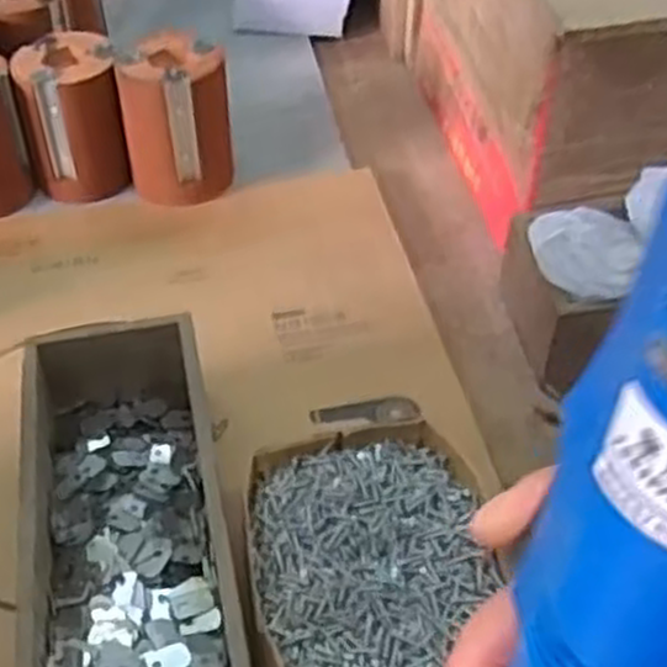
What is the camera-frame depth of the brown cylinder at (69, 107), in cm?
73.9
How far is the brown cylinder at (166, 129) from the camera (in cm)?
72.3
